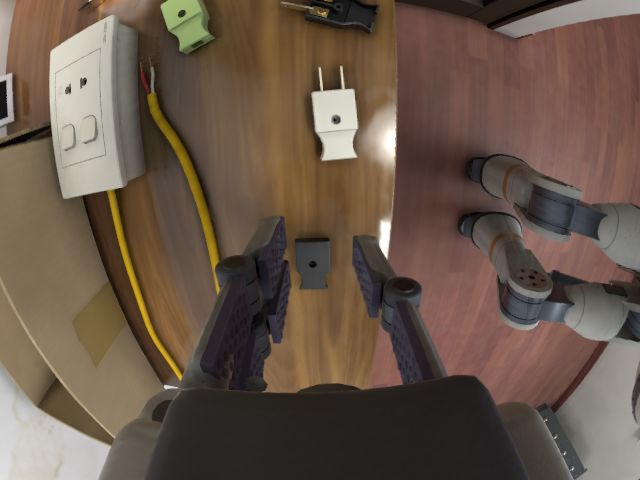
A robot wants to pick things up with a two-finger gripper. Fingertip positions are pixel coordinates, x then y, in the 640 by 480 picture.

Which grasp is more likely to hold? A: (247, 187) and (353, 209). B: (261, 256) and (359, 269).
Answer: B

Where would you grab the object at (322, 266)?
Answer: [[280, 261], [343, 261]]

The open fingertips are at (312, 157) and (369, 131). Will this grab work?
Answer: Yes

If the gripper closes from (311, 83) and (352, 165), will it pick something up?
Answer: Yes

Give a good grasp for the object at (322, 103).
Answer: [[296, 129], [371, 121]]

